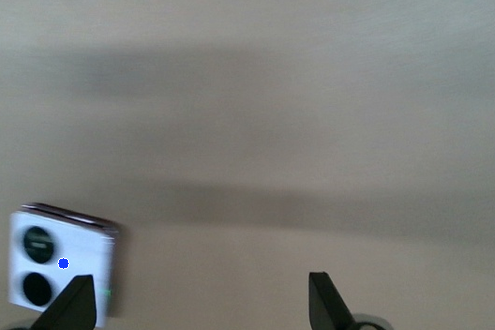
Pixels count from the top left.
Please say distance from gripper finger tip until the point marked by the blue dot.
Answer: ~154 mm
